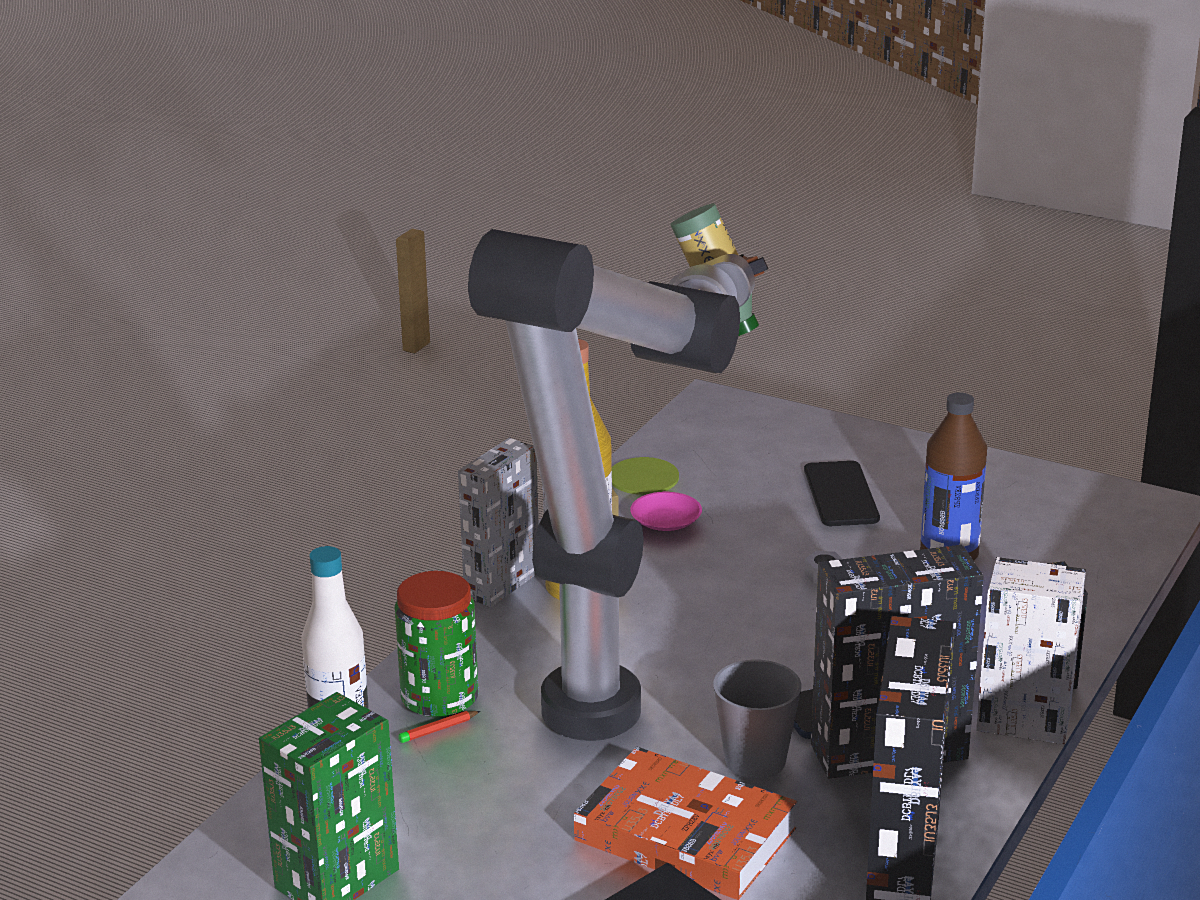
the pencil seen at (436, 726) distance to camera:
2.26 m
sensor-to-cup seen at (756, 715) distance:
2.13 m
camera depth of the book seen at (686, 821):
2.08 m
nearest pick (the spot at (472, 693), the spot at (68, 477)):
the spot at (472, 693)
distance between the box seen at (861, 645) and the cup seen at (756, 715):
0.12 m
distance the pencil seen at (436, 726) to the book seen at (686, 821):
0.31 m
